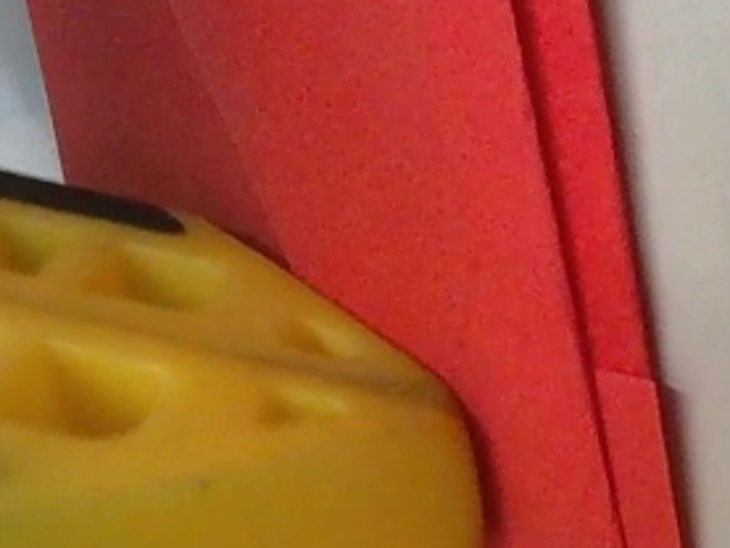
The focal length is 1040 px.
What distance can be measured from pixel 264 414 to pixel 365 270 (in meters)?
0.018

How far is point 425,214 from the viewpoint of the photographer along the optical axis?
0.078 m

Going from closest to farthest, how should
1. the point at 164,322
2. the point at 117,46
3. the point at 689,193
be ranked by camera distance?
the point at 689,193
the point at 164,322
the point at 117,46

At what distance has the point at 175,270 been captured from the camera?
0.096m

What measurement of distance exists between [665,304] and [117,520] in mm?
36

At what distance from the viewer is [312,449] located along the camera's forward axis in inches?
2.82

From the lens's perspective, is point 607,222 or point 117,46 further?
point 117,46

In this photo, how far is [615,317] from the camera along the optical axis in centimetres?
6.6

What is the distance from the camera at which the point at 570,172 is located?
6.6cm

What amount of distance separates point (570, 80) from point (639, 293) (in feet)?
0.046

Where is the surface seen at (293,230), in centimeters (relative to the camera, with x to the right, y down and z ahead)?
(-0.6, -0.4, 9.7)

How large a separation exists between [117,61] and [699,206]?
7.6cm

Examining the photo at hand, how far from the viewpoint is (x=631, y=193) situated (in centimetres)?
6.4

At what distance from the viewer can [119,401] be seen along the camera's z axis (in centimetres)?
7.9

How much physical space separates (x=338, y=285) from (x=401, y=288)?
0.033ft

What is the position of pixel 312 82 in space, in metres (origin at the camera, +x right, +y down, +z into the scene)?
(-0.004, -0.015, 0.086)

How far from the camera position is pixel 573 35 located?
0.063 meters

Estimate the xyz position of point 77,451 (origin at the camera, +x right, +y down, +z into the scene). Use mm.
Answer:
(-18, 11, 67)

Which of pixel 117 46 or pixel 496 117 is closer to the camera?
pixel 496 117

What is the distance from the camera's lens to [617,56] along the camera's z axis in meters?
0.062

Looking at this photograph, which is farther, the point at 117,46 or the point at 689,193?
the point at 117,46

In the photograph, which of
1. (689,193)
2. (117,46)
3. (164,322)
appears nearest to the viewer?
(689,193)
